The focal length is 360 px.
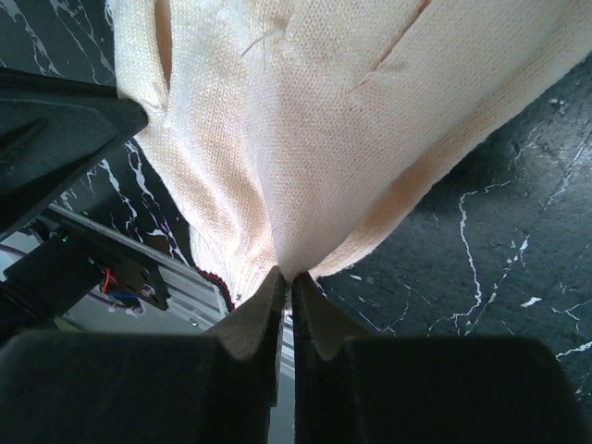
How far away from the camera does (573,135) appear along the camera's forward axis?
0.102 metres

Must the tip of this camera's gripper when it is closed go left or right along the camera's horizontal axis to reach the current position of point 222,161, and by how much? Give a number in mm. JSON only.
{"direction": "left", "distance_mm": 26}

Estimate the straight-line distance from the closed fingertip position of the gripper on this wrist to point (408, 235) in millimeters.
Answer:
53

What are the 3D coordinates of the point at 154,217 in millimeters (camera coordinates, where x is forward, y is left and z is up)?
(260, 103, 6)

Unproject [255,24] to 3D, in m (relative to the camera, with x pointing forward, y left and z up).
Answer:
(0.107, 0.012, 0.060)

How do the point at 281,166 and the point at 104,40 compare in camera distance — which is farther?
the point at 104,40

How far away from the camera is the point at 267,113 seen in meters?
0.116

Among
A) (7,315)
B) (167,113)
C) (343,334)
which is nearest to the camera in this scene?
(343,334)

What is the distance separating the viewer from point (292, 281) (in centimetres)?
12.5

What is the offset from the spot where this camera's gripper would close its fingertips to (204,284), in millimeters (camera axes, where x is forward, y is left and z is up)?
(140, 71, -27)

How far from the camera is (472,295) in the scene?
15.8 cm

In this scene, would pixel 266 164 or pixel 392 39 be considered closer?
pixel 392 39

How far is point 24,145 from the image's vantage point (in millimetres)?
140

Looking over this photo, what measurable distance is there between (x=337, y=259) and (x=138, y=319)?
0.380m

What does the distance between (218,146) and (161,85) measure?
1.28 inches

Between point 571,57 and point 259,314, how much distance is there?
0.098 m

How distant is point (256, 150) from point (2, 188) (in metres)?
0.107

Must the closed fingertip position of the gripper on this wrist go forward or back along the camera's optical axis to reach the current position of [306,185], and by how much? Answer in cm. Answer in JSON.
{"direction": "back", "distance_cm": 3.4}

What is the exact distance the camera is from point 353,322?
3.45 inches

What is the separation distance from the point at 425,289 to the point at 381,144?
9.2cm

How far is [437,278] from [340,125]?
9.2 cm

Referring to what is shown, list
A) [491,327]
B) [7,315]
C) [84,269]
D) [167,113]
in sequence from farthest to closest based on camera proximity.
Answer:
[84,269], [7,315], [491,327], [167,113]

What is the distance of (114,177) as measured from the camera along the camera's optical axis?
0.827ft

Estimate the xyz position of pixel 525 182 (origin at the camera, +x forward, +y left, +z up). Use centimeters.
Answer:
(11.6, -7.4, 1.4)

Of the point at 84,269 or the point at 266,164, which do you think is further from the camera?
the point at 84,269

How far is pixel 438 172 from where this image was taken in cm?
11.3

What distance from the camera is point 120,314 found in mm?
461
